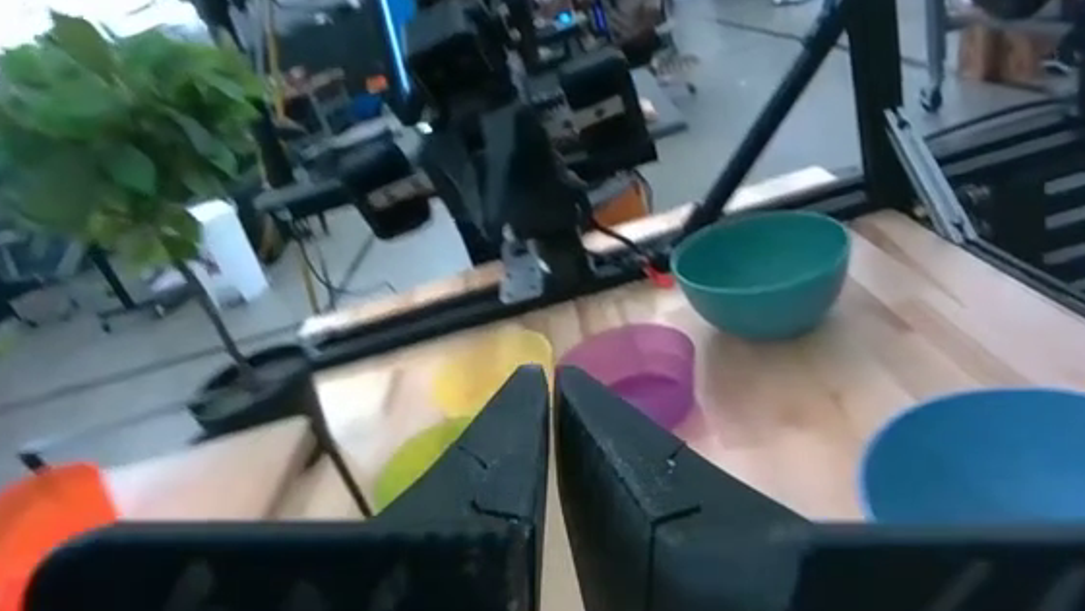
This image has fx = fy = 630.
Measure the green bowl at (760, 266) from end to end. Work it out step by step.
Physical size ≈ 14.1 cm
Edges: (677, 276), (845, 276)
Apparent size = 845 - 677 = 168 px
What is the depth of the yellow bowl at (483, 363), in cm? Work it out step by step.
Physical size ≈ 13.0 cm
Edges: (435, 394), (549, 345)
Apparent size = sqrt((549 - 435)^2 + (394 - 345)^2) = 124 px
Depth = focal length * physical size / apparent size = 630 * 13.0 / 124 = 66.0 cm
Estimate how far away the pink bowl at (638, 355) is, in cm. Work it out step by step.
Physical size ≈ 10.0 cm
Edges: (599, 334), (693, 392)
Apparent size = sqrt((693 - 599)^2 + (392 - 334)^2) = 110 px
Depth = focal length * physical size / apparent size = 630 * 10.0 / 110 = 57.3 cm
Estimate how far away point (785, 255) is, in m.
0.596
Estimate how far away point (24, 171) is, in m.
0.417
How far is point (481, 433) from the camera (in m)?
0.077
